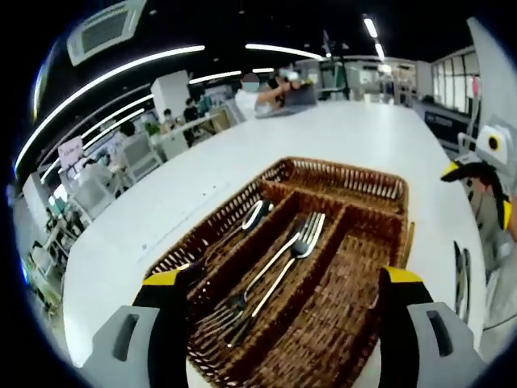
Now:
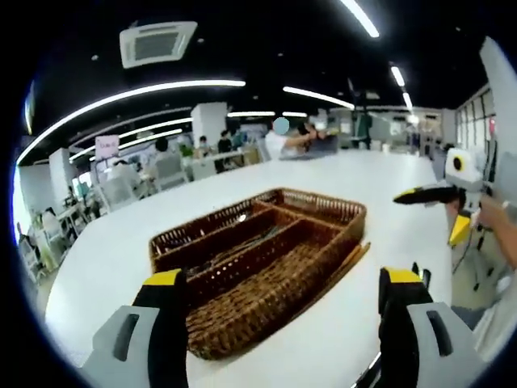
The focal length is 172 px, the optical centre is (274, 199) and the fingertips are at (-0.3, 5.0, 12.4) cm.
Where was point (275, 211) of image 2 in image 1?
[301, 195]
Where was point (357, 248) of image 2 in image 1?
[407, 233]
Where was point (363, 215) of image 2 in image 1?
[406, 191]
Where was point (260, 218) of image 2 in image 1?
[284, 210]
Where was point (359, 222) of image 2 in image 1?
[406, 202]
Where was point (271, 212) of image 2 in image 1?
[294, 196]
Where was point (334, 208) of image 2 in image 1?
[366, 181]
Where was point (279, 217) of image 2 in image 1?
[306, 201]
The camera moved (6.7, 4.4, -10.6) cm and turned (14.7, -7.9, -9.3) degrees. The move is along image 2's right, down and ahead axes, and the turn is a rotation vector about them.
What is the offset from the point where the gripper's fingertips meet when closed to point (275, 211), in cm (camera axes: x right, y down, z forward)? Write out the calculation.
In image 1: (301, 195)
Lens distortion: small
With the camera's turn undone = (301, 195) rotated by (-14.7, 7.9, 9.3) degrees = (324, 247)
Parallax in x = 324 − 275 = 49 px
Pixels from centre = 324 − 274 = 50 px
Depth = (focal length × move right − pixels from centre × move ahead) ÷ parallax = (172 × 6.7 − 50 × (-10.6)) ÷ 49 = (1152.4 − (-530)) ÷ 49 = 1682.4 ÷ 49 = 34.3 cm
Right of the camera = (x − centre x) × depth ÷ focal length = (275 − 274) × 34.3 ÷ 172 = 0.2 cm
Down from the camera = (y − centre y) × depth ÷ focal length = (211 − 199) × 34.3 ÷ 172 = 2.4 cm
Offset = (right, down, depth) − fingertips = (0.2, 2.4, 34.3) − (-0.3, 5.0, 12.4) = (0.5, -2.6, 21.9) cm
Would closing now pinch that exact spot? no
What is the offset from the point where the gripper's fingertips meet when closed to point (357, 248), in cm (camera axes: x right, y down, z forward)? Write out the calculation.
In image 1: (407, 233)
Lens distortion: too large to triangulate
Estimated depth ≈ 25.1 cm
Right of the camera ≈ 13.6 cm
Down from the camera ≈ 8.1 cm
Offset = (right, down, depth) − fingertips = (13.6, 8.1, 25.1) − (-0.3, 5.0, 12.4) = (13.9, 3.1, 12.7) cm
Would closing now pinch that exact spot? no
